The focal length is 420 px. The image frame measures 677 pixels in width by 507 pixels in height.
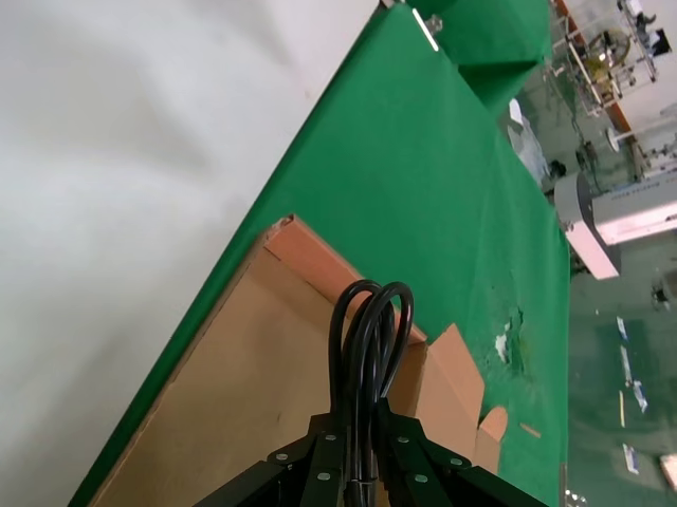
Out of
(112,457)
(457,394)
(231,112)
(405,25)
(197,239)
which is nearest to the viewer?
(112,457)

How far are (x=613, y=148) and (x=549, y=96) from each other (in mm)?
1721

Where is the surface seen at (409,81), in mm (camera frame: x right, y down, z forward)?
(101, -255, 602)

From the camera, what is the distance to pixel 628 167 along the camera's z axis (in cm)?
540.5

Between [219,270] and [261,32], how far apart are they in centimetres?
26.2

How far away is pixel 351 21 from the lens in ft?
1.799

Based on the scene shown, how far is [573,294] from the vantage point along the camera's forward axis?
10.033 feet

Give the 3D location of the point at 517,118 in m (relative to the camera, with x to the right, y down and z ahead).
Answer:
(1.295, -1.007, 3.013)

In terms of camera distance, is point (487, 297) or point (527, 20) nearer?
point (487, 297)

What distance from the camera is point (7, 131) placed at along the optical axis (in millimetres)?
242

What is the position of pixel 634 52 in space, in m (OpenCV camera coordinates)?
(3.290, -2.292, 4.594)

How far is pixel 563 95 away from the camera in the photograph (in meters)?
4.369

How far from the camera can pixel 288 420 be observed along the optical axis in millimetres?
322

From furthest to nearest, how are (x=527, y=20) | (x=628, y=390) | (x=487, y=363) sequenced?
(x=628, y=390)
(x=527, y=20)
(x=487, y=363)

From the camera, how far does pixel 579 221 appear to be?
8.294 ft

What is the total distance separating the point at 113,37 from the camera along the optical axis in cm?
30.5

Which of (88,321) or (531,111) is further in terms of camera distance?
(531,111)

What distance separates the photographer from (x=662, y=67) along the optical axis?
180.85 inches

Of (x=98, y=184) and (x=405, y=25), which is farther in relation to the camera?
(x=405, y=25)

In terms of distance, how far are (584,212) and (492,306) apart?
2.433 metres

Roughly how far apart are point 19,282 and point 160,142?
0.136 meters

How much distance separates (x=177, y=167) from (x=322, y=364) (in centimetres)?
20.0

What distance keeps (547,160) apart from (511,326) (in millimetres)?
3289
